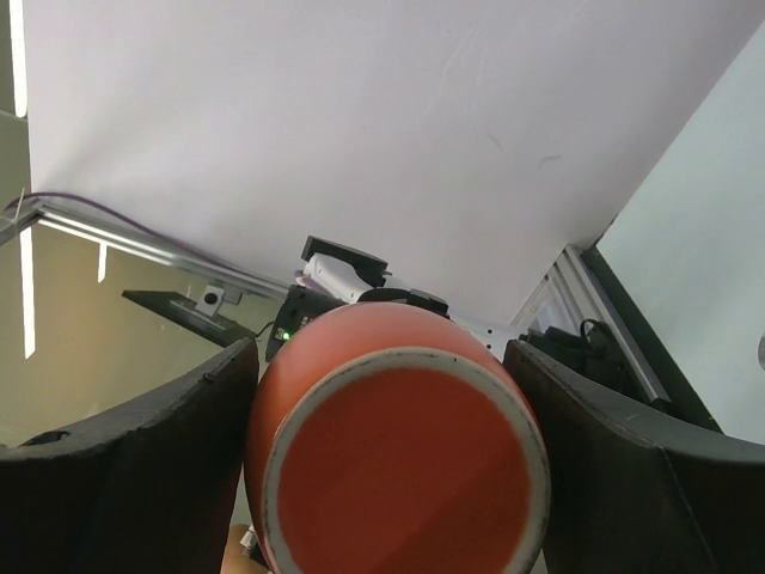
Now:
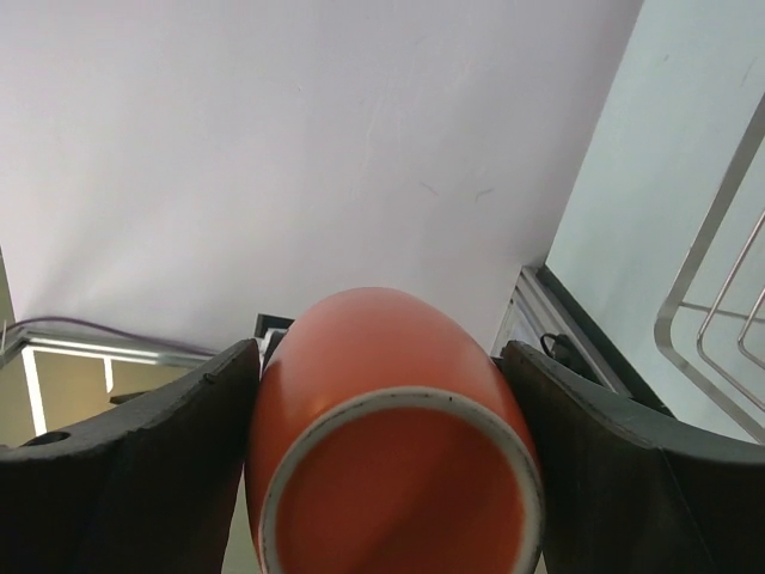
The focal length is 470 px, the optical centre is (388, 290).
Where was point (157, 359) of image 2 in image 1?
[171, 260]
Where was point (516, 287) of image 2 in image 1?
[556, 264]
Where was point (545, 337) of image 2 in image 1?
[585, 321]
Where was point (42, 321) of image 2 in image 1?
[59, 197]
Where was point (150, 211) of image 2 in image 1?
[194, 102]
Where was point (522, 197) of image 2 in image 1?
[588, 172]
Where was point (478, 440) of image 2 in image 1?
moved
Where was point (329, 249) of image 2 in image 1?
[374, 183]
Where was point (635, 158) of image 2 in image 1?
[736, 154]
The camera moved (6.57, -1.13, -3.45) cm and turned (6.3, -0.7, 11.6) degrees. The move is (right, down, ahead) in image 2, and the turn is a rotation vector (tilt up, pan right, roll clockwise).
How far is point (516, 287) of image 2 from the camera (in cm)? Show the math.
Match in image 1: (556, 264)
Lens distortion: small
Without the rotation = (556, 264) rotated by (-6.3, 0.7, -11.6) degrees = (558, 282)
Disparity in x = 558 − 516 = 42 px
Pixels from centre = 558 − 388 = 170 px
Depth = (focal length × move right − pixels from centre × move ahead) ÷ disparity = (470 × 6.57 − 170 × (-3.45)) ÷ 42 = (3087.9 − (-586.5)) ÷ 42 = 3674.4 ÷ 42 = 87.5 cm
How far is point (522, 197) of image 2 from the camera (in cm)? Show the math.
Match in image 1: (588, 172)
Lens distortion: small
Without the rotation = (588, 172) rotated by (-6.3, 0.7, -11.6) degrees = (567, 188)
Disparity in x = 567 − 522 = 45 px
Pixels from centre = 567 − 388 = 179 px
Depth = (focal length × move right − pixels from centre × move ahead) ÷ disparity = (470 × 6.57 − 179 × (-3.45)) ÷ 45 = (3087.9 − (-617.55)) ÷ 45 = 3705.45 ÷ 45 = 82.3 cm
